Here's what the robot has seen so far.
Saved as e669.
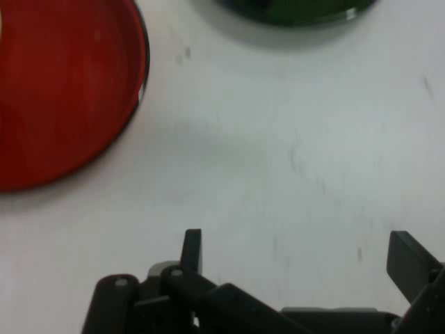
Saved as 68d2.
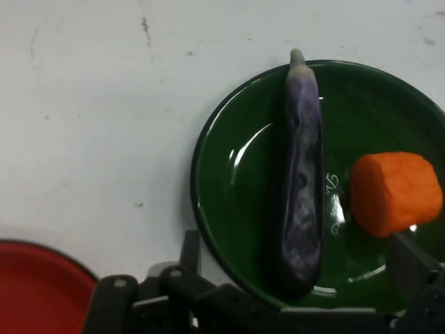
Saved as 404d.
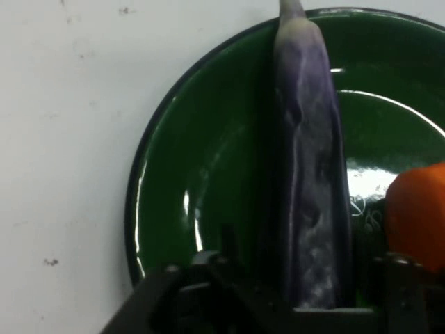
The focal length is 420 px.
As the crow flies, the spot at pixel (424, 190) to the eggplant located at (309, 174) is 2 inches.
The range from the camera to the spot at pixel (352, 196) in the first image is 15 inches.
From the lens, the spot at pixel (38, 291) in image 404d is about 9 inches away.
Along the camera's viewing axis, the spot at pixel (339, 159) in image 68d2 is 14 inches out.
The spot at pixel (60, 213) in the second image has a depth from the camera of 14 inches.
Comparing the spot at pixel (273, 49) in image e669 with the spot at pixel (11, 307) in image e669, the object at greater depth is the spot at pixel (273, 49) in image e669.
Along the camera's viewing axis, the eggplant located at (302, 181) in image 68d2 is 12 inches out.
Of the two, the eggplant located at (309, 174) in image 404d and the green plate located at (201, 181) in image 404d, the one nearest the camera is the eggplant.
